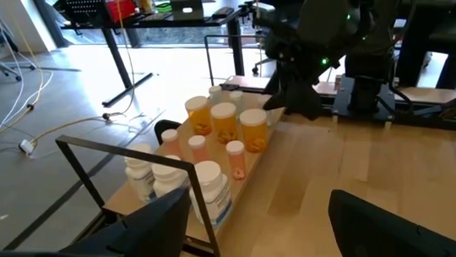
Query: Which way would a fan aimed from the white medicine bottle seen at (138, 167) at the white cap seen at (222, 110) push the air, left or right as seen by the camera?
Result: right
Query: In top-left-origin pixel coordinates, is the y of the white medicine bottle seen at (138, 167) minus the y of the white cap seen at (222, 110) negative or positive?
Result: positive
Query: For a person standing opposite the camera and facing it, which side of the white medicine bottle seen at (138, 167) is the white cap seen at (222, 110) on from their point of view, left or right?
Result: left
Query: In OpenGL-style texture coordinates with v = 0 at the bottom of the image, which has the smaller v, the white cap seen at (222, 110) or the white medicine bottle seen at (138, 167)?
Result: the white medicine bottle
